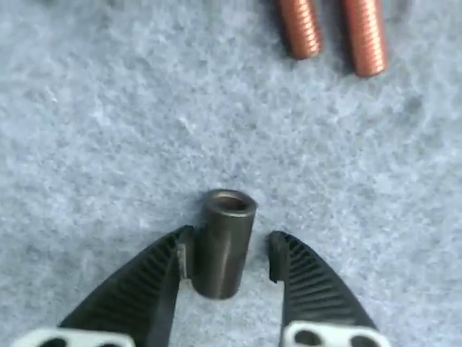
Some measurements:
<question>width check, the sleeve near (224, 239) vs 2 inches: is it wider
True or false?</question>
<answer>False.</answer>
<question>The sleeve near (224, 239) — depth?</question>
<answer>I'd estimate 10 centimetres.</answer>
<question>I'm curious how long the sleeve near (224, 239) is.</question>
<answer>I'd put the sleeve near (224, 239) at 4 centimetres.</answer>
